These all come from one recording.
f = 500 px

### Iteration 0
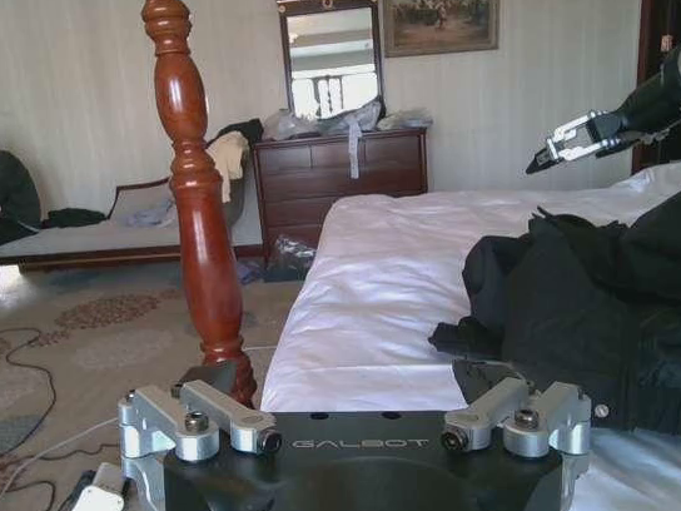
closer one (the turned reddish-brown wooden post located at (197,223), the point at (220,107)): the turned reddish-brown wooden post located at (197,223)
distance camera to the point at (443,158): 3.8 m
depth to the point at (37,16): 3.6 m

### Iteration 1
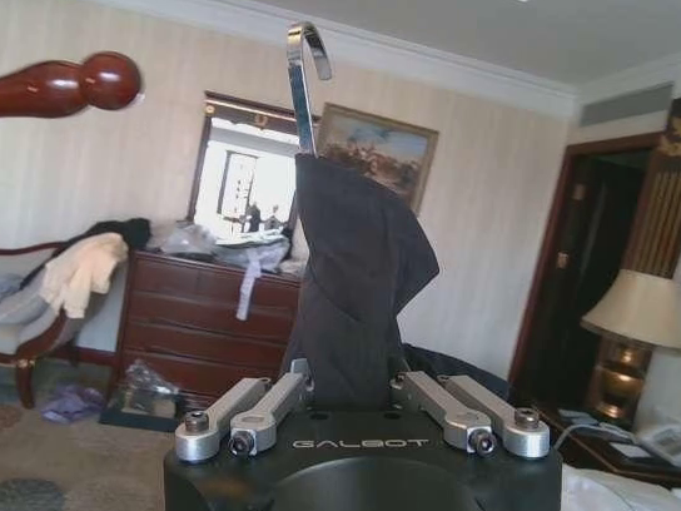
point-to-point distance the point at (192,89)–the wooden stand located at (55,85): 3.2 m
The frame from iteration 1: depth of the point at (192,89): 3.2 m

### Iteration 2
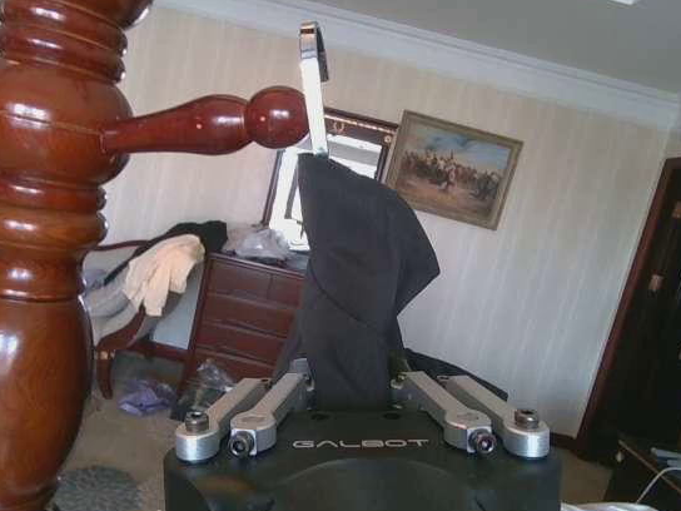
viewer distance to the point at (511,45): 3.1 m
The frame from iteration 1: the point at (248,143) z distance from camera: 3.2 m
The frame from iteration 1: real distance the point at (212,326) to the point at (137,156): 1.2 m
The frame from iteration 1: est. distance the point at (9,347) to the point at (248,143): 1.8 m
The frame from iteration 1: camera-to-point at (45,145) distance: 3.0 m
